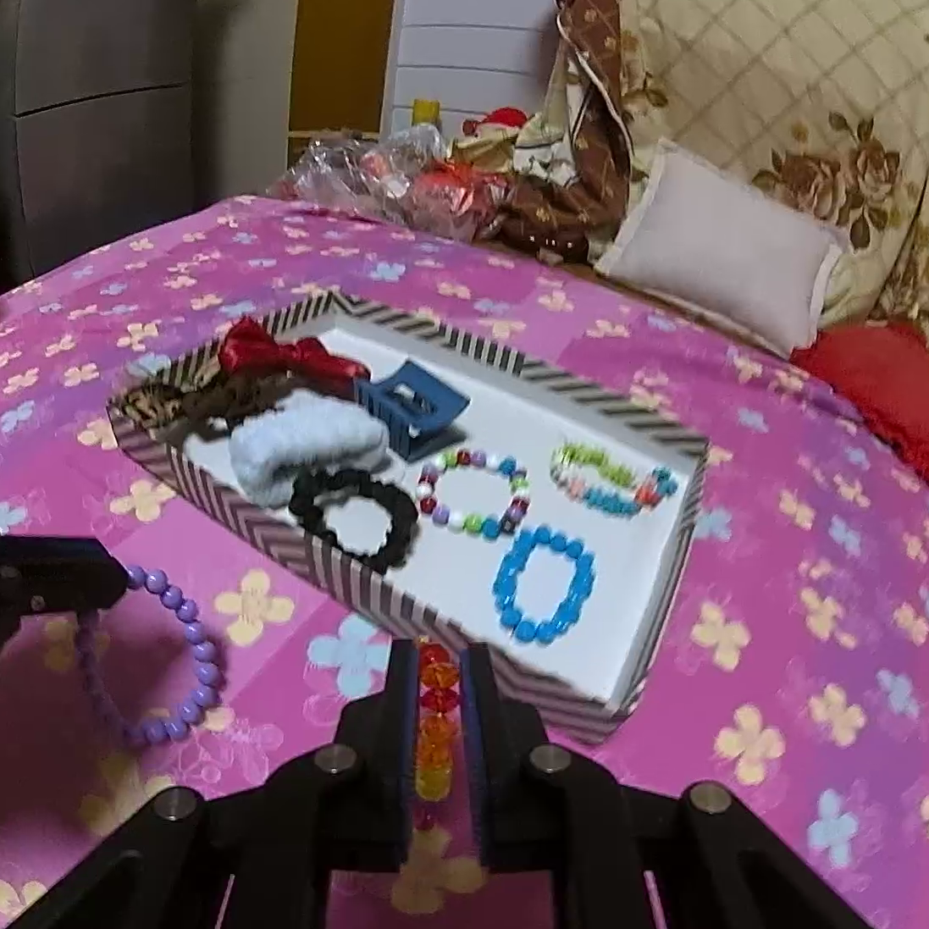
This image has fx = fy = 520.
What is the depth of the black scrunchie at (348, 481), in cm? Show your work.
Physical size ≈ 6.9 cm
Edges: (297, 476), (410, 543)
Apparent size = √((410 − 297)² + (543 − 476)²) = 131 px
Distance from the camera = focal length × physical size ÷ apparent size = 520 × 6.9 ÷ 131 = 27.4 cm
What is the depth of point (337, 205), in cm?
80.3
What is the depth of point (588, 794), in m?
0.07
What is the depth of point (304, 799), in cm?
6.9
